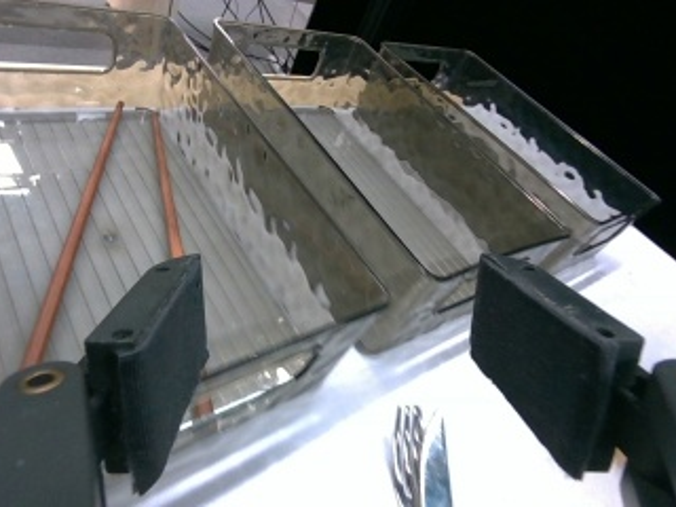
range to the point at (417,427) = 25.4 cm
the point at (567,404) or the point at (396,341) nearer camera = the point at (567,404)
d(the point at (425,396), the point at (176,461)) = 14.7 cm
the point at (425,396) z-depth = 27.5 cm
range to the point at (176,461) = 19.4 cm
